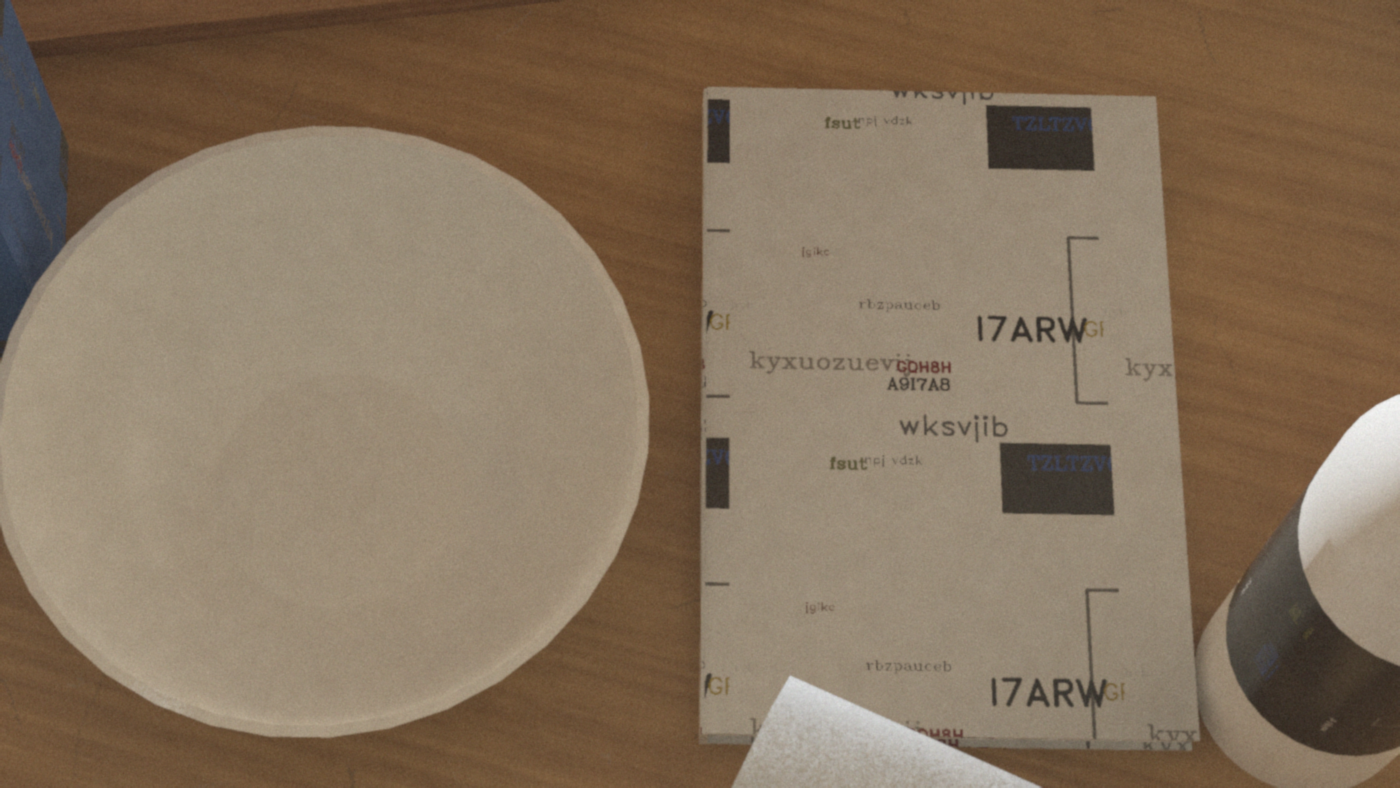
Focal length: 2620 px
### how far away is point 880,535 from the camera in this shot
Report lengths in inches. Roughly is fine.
28 inches, roughly.

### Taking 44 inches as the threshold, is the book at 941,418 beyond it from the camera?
No

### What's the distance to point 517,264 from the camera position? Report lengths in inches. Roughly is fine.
That's 28 inches.

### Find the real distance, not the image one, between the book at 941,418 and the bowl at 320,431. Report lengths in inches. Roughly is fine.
About 7 inches apart.

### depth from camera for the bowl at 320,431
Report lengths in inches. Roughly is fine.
That's 28 inches.

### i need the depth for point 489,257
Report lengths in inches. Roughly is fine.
28 inches, roughly.

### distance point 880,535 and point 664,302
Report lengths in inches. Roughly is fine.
The distance is about 4 inches.

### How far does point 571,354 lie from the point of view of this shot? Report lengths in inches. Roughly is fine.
The camera is 28 inches from point 571,354.

